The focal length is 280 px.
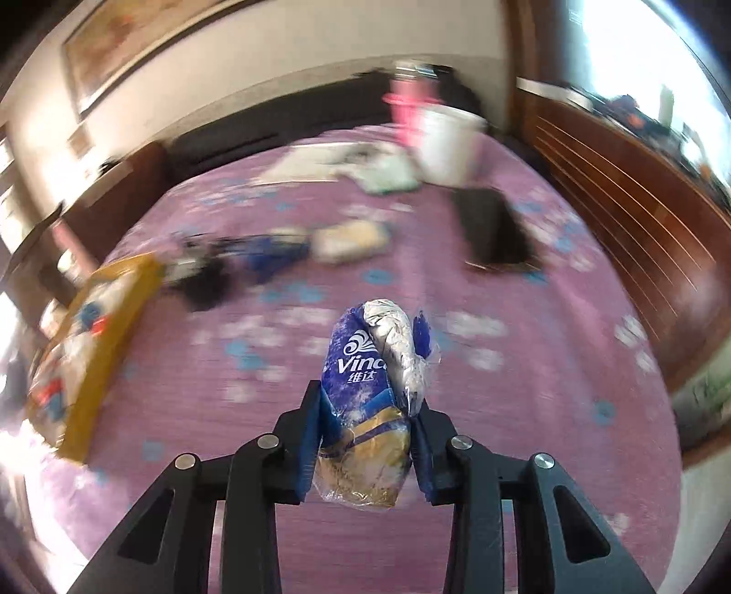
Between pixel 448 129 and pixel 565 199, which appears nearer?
pixel 448 129

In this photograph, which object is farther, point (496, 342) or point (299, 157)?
point (299, 157)

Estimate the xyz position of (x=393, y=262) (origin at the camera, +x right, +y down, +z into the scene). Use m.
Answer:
(0.032, -0.053, 0.273)

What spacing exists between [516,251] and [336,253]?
0.18m

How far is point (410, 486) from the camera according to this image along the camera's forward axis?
0.486ft

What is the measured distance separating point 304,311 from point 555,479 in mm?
232

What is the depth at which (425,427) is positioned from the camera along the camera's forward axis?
84mm

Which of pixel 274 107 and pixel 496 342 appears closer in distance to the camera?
pixel 496 342

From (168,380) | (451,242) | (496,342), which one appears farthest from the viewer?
(451,242)

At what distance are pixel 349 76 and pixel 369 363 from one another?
1762 mm

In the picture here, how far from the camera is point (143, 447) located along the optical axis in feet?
0.59

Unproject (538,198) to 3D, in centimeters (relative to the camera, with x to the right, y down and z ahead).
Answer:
(21.9, -14.5, 27.5)

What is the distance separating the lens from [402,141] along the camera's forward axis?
1.557 ft

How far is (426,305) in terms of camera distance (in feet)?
0.76

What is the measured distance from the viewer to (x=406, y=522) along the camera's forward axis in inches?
5.25

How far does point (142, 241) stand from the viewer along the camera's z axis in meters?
0.47

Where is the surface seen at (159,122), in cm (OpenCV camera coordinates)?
(-141.7, -135.1, 122.3)

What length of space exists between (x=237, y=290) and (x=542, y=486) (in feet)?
1.01

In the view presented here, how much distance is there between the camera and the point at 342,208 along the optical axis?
1.162 ft

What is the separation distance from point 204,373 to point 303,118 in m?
1.48

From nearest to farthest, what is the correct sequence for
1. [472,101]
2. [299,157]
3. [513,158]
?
[513,158], [299,157], [472,101]

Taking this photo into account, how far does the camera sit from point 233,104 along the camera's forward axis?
125.0 centimetres
